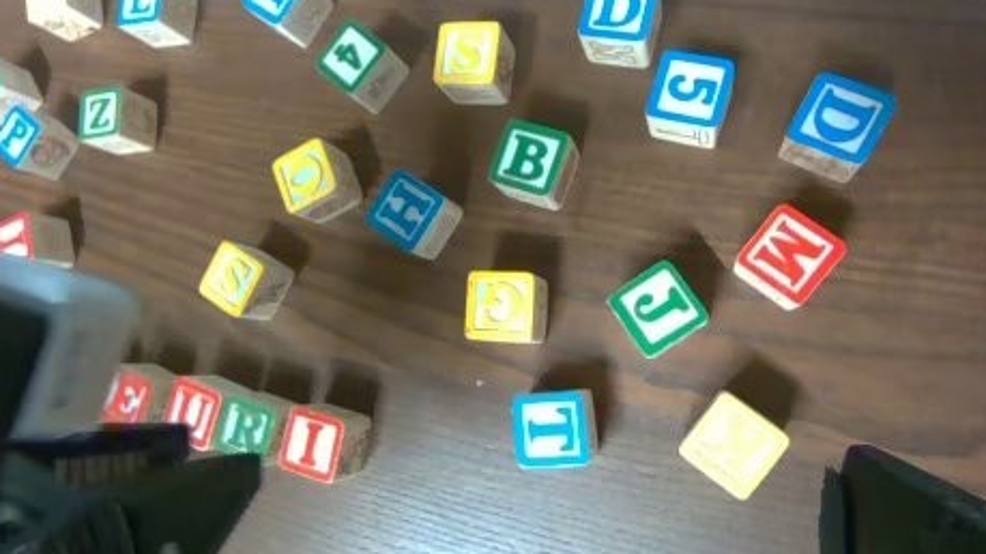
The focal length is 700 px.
### Between the green cube at (x=533, y=170) and the blue cube at (x=690, y=93), which would min() with key set to pixel x return, the green cube at (x=533, y=170) or the blue cube at (x=690, y=93)?
the green cube

### Reading the photo row by row from the bottom, which of the yellow cube at (x=733, y=447) or the blue cube at (x=690, y=93) would you reach first?
the yellow cube

### To drag the yellow cube at (x=733, y=447) away from the centre of the photo, which way should it be pulled, left or right?
right

### If air were blown at the yellow cube at (x=733, y=447) from the photo's middle outward, which way would the yellow cube at (x=733, y=447) be pushed, right or left?
right

### Sorting the green cube at (x=533, y=170) and the blue cube at (x=690, y=93) by pixel x in descending order, which comes first, the blue cube at (x=690, y=93) or the green cube at (x=533, y=170)?
the blue cube

